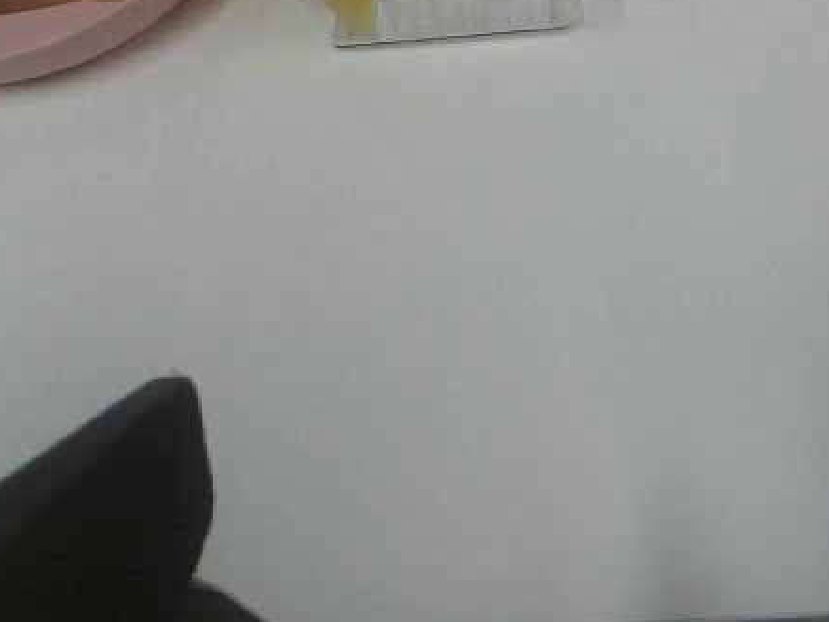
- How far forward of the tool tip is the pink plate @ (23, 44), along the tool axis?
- 35.7 cm.
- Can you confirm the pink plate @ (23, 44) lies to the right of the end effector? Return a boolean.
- False
